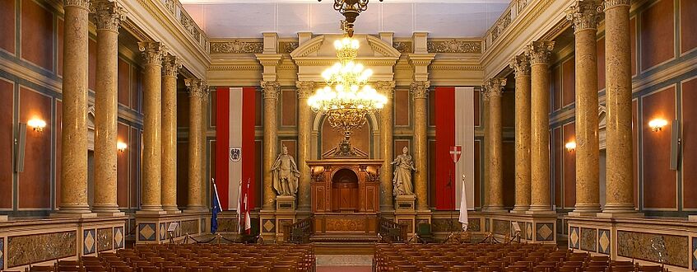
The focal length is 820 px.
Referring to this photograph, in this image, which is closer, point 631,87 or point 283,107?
point 631,87

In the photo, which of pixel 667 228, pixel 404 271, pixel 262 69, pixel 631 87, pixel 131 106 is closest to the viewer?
pixel 404 271

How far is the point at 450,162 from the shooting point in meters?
30.4

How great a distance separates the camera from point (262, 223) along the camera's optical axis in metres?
29.8

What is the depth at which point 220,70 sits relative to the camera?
31.2 metres

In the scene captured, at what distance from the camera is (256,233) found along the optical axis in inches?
1180

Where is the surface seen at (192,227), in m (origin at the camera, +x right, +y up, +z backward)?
(-5.28, -3.10, -27.75)

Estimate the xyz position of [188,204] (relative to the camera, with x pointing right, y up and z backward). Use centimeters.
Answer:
(-578, -247, -2958)

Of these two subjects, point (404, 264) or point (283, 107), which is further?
point (283, 107)

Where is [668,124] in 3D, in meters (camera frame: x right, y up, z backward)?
(6.78, 0.25, -17.41)

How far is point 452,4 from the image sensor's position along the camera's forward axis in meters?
31.6

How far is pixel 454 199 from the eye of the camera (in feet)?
99.1

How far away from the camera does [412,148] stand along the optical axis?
30953 millimetres

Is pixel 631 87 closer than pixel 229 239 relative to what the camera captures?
Yes

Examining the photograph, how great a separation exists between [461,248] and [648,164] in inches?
189

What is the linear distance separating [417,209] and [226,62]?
903 centimetres

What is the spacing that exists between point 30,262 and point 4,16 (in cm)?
552

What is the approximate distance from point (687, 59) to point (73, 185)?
12855mm

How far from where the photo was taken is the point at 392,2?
105ft

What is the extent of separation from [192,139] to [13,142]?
12654 millimetres

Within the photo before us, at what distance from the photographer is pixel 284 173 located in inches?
1180

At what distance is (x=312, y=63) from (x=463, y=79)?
573 centimetres

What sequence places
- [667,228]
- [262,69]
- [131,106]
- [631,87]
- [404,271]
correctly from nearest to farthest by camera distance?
1. [404,271]
2. [667,228]
3. [631,87]
4. [131,106]
5. [262,69]
